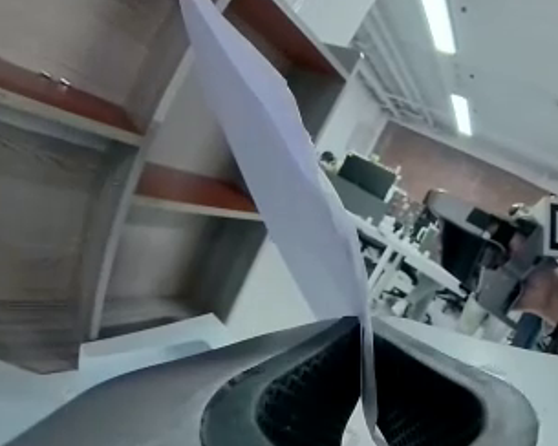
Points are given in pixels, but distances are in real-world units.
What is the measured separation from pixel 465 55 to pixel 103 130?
10.644 feet

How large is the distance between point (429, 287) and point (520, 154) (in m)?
2.77

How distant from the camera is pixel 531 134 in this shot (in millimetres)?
2554

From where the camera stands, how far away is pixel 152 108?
0.28 m

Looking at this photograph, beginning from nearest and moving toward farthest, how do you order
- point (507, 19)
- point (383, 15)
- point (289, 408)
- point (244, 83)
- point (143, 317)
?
1. point (289, 408)
2. point (244, 83)
3. point (143, 317)
4. point (507, 19)
5. point (383, 15)

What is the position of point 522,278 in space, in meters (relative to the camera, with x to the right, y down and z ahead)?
(0.254, 0.070, 0.224)

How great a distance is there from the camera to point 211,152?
0.49 m

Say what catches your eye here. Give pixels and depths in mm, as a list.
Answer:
- sheet (264, 128): 114 mm

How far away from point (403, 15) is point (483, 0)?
0.95 meters

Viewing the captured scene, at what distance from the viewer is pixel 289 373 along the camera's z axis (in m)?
0.08

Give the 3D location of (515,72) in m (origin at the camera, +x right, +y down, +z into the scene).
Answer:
(2.260, -1.471, 1.816)

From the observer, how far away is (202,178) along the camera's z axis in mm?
494

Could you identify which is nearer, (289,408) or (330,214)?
(289,408)

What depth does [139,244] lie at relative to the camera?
498 millimetres

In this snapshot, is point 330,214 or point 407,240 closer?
point 330,214

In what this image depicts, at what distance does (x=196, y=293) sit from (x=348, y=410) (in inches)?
22.46

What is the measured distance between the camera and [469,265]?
28.2 centimetres

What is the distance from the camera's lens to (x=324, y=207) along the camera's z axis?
11.3 cm
